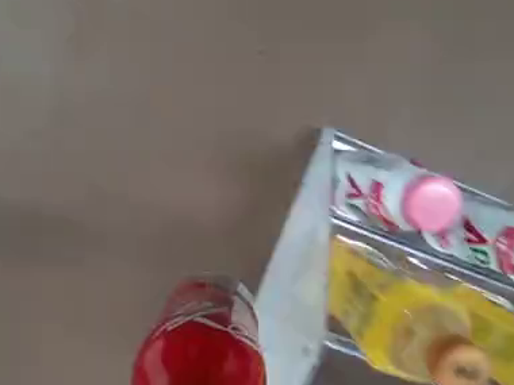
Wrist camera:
width of the yellow bottle at (411, 328) in scene: 2 inches
